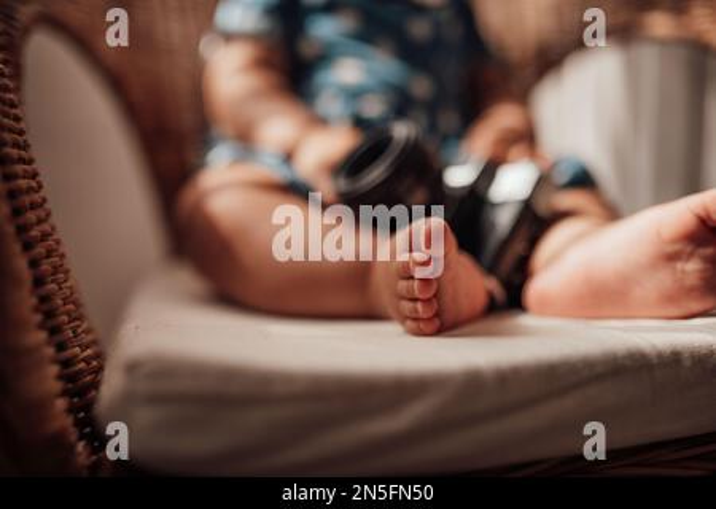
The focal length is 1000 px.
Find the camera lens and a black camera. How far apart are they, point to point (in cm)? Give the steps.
Camera lens: pixel (390, 170), depth ≈ 60.8 cm
Black camera: pixel (465, 196), depth ≈ 65.9 cm
Gap in the image plane ≈ 5.2 cm
Depth gap = 65.9 - 60.8 = 5.1 cm
Distance = sqrt(gap in the image plane^2 + depth gap^2) = sqrt(5.2^2 + 5.1^2) = 7.3 cm
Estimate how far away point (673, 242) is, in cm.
54.0
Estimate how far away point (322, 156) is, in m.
0.692
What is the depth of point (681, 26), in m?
0.791
